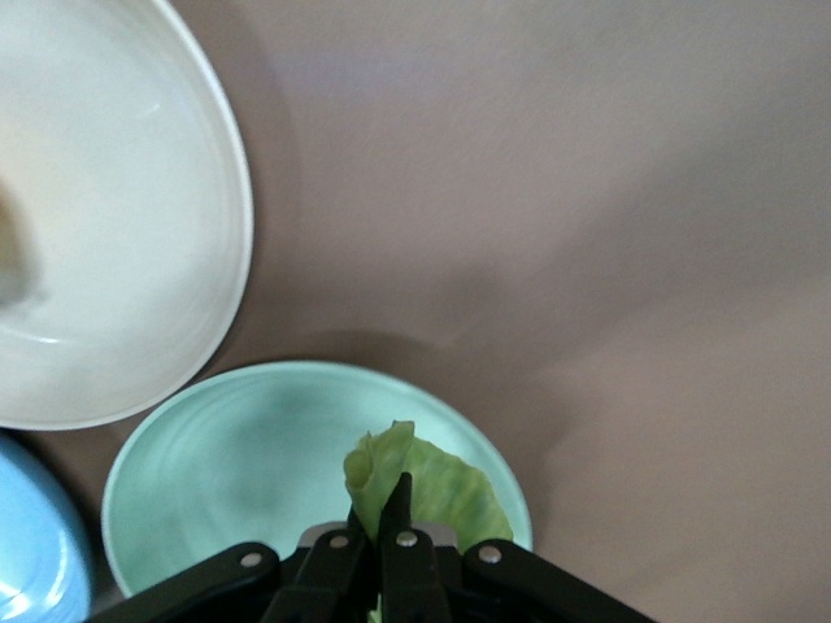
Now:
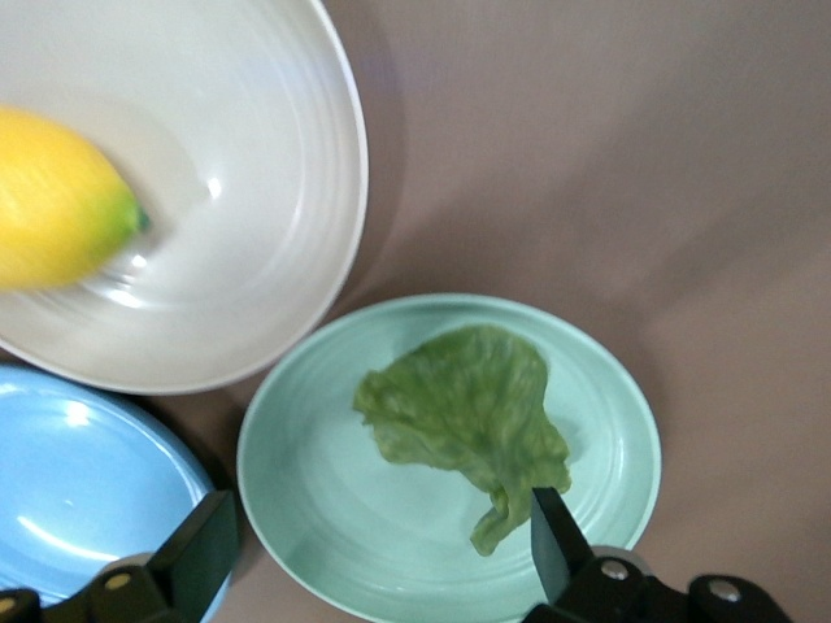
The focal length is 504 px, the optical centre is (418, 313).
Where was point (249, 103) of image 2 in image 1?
[149, 184]
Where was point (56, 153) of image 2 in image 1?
out of view
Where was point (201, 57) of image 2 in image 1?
[106, 138]
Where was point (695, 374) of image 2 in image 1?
[553, 468]
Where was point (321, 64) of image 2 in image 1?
[216, 159]
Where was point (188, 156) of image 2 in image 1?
[87, 223]
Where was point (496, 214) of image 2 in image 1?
[374, 308]
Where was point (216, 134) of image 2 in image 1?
[115, 207]
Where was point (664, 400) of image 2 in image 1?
[524, 488]
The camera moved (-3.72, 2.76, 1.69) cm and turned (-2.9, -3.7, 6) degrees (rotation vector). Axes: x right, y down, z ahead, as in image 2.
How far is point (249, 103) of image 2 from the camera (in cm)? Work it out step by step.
Match in image 1: (149, 184)
Lens distortion: small
Corrected for the turn = (149, 184) rotated by (2.9, 3.7, -6) degrees = (173, 188)
Shift in y = 188 - 103 = 85 px
Pixels from centre = 188 - 313 = -125 px
Depth = (focal length * move down - pixels from centre * move ahead) / shift = (504 * 2.76 - (-125) * 1.69) / 85 = (1391.04 - (-211.25)) / 85 = 1602.29 / 85 = 18.9 cm
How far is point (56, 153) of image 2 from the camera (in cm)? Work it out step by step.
Match in image 1: out of view, so can't triangulate
Depth by eye ≈ 16.7 cm
